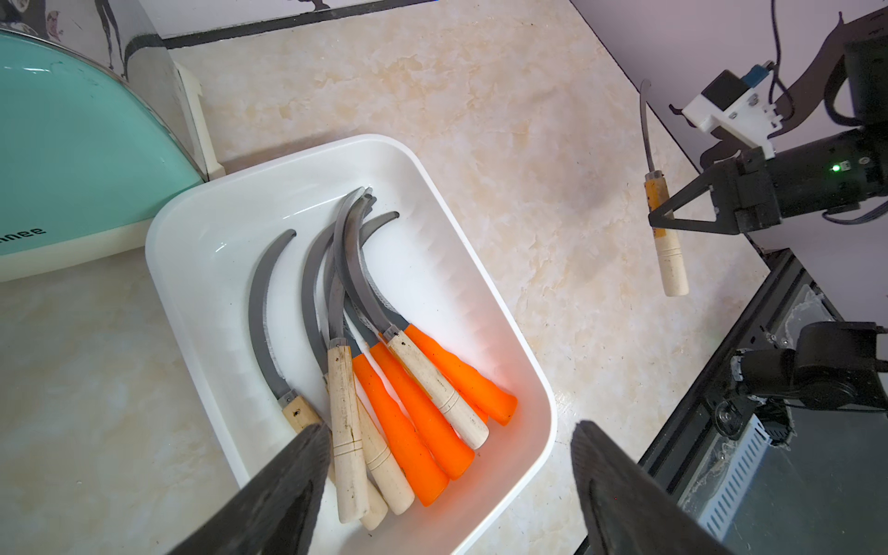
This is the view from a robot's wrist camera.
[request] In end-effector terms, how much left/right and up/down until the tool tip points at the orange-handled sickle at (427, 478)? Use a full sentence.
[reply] You point straight at the orange-handled sickle at (427, 478) after moving 0.7 inches left and 8.2 inches down.
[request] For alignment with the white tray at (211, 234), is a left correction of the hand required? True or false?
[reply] true
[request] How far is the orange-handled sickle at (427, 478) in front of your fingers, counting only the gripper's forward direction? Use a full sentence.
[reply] The remaining forward travel before the fingers are even with the orange-handled sickle at (427, 478) is 4.4 inches.
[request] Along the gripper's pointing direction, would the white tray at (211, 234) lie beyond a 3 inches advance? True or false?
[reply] true
